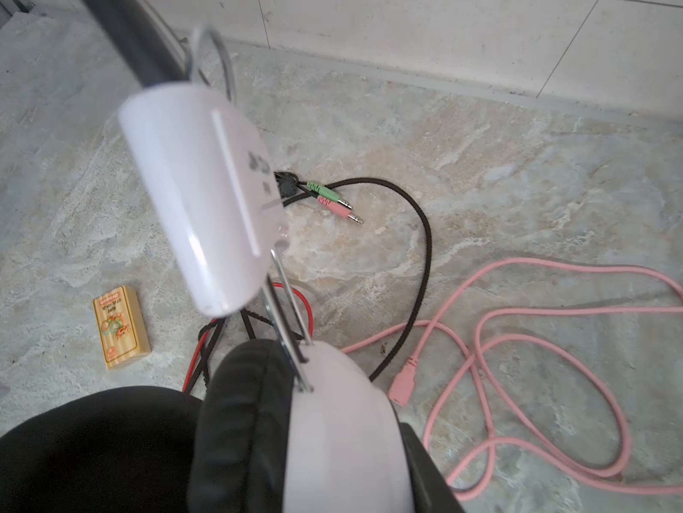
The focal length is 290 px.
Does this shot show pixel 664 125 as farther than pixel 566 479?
Yes

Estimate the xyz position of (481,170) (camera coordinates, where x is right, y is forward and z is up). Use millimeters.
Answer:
(136, 291, 77)

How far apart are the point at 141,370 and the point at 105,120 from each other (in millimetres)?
275

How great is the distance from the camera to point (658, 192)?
27.7 cm

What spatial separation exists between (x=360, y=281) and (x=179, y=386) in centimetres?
16.8

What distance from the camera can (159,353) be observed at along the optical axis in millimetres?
234

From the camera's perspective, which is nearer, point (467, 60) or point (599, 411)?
point (599, 411)

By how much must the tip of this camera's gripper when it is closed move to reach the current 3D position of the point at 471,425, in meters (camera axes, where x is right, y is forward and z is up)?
(0.100, 0.119, -0.061)

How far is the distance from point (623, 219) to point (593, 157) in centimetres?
6.4

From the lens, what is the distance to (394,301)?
24.5cm

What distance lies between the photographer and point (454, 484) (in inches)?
7.72

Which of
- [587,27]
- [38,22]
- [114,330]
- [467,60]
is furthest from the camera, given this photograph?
[38,22]

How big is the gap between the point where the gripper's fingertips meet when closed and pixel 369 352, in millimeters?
143

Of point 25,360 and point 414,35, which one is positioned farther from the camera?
point 414,35

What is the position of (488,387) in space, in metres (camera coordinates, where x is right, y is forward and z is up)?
(0.113, 0.219, -0.095)

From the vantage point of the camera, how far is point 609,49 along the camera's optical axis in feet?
0.974

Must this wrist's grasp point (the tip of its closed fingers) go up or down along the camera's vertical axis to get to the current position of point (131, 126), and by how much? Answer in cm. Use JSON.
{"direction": "up", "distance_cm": 7.8}

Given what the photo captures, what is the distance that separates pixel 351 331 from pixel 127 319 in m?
0.185

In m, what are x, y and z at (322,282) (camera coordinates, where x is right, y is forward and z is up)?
(-0.017, 0.253, -0.023)

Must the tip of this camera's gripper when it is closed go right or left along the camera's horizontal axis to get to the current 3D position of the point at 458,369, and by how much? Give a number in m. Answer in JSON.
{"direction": "right", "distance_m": 0.095}

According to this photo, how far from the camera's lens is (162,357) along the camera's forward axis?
0.233m

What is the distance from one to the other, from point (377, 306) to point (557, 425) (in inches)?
6.03

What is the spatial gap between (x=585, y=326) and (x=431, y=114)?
0.234 m

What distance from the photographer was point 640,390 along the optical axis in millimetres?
216

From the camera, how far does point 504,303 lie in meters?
0.242

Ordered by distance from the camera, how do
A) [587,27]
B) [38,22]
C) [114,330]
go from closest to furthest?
[114,330]
[587,27]
[38,22]

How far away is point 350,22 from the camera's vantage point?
0.343 meters
